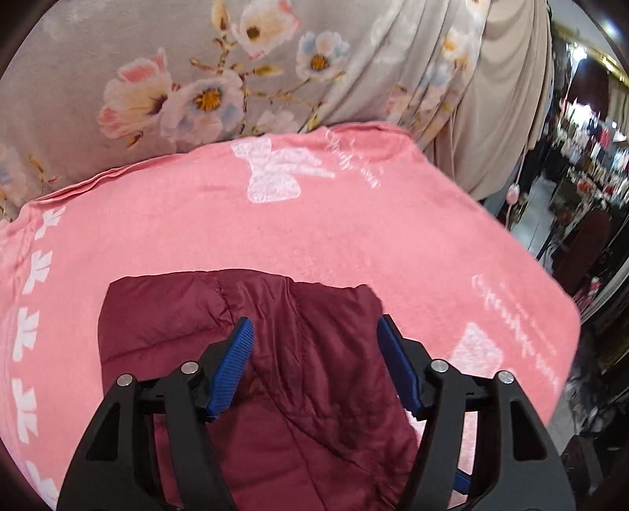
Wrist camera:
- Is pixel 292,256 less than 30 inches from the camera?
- yes
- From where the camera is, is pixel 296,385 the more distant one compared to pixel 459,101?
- no
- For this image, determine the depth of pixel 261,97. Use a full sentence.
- The distance between the lens and pixel 261,97 is 20.3 inches.
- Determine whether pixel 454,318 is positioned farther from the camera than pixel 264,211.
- no
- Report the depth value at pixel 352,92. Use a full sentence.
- In this image, the depth of pixel 352,92 is roughly 23.4 inches.
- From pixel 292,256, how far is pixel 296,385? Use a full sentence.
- As the crow flies, pixel 292,256 to pixel 296,385 is 7.7 inches.
